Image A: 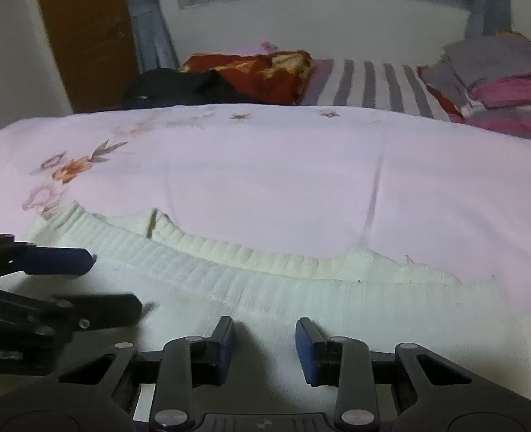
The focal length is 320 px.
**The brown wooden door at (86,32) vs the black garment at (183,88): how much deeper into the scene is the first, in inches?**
27.5 inches

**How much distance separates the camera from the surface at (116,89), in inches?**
76.0 inches

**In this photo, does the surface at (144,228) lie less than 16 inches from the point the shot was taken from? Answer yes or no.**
yes

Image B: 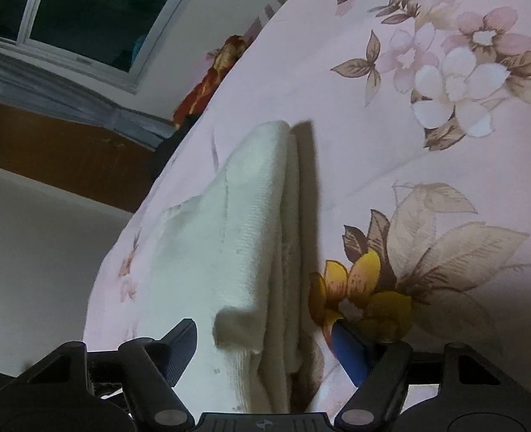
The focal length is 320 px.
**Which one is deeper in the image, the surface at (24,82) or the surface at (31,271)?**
the surface at (31,271)

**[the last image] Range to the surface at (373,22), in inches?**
7.9 inches

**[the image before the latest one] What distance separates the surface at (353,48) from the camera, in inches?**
58.6 inches

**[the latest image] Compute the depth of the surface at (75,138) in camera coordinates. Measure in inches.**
80.4 inches

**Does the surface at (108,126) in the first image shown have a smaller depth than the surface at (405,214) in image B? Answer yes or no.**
no

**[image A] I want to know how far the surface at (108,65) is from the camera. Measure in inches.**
71.8 inches

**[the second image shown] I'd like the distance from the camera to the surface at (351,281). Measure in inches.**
6.1 inches

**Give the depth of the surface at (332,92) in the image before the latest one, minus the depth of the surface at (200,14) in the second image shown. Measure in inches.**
-15.4 inches

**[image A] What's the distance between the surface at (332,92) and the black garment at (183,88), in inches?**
21.9 inches

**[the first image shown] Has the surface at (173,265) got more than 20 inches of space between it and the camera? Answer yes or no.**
no

